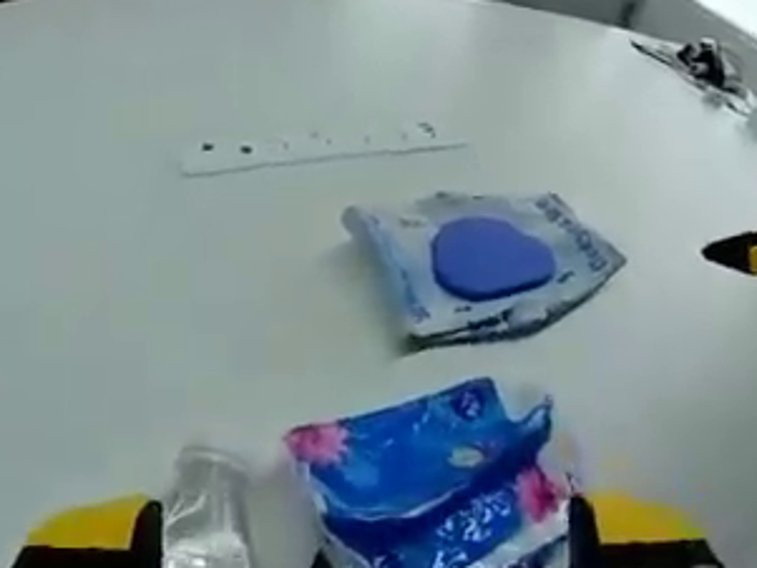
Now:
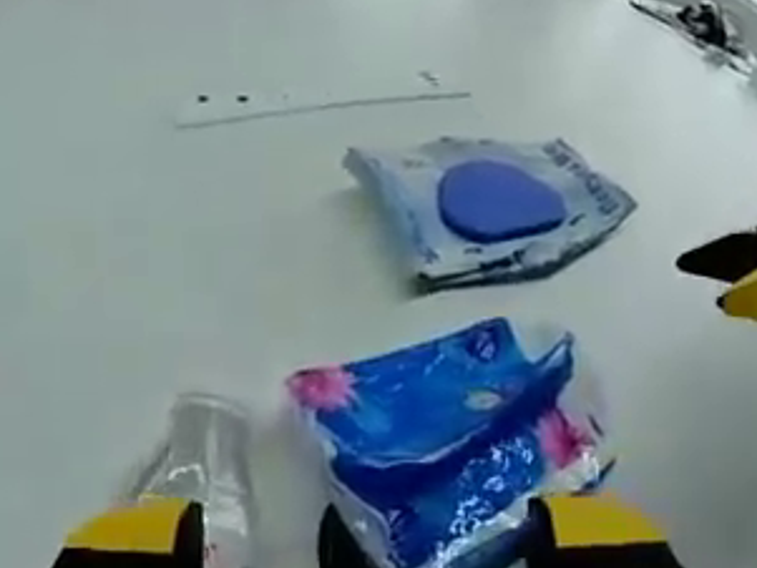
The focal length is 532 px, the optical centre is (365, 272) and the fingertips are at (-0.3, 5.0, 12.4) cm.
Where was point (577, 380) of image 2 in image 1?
[555, 440]
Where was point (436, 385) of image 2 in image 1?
[423, 442]
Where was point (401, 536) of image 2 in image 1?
out of view
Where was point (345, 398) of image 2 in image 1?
[338, 453]
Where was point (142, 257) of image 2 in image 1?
[146, 308]
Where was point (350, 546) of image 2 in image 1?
out of view
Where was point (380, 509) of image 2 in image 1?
[366, 557]
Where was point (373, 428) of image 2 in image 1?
[362, 482]
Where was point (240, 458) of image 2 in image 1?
[239, 508]
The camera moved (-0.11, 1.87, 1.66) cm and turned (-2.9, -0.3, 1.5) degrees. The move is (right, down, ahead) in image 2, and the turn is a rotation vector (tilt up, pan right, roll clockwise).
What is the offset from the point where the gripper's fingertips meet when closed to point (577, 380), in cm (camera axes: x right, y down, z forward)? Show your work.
Match in image 1: (555, 440)
Lens distortion: too large to triangulate
Depth by eye ~ 24.8 cm
Right of the camera ~ 10.6 cm
Down from the camera ~ 5.4 cm
From the fingertips = (right, down, depth) - fingertips = (10.6, 5.4, 24.8) - (-0.3, 5.0, 12.4) = (10.9, 0.4, 12.4) cm
Would closing now pinch that exact spot? no
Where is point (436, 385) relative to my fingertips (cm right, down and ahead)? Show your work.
Match in image 1: (423, 442)
Lens distortion: too large to triangulate
Depth by eye ~ 24.9 cm
Right of the camera = (x - centre x) * depth / focal length = (436 - 365) * 24.9 / 532 = 3.3 cm
Down from the camera = (y - centre y) * depth / focal length = (385 - 272) * 24.9 / 532 = 5.3 cm
From the fingertips = (right, down, depth) - fingertips = (3.3, 5.3, 24.9) - (-0.3, 5.0, 12.4) = (3.6, 0.3, 12.5) cm
Would closing now pinch that exact spot? no
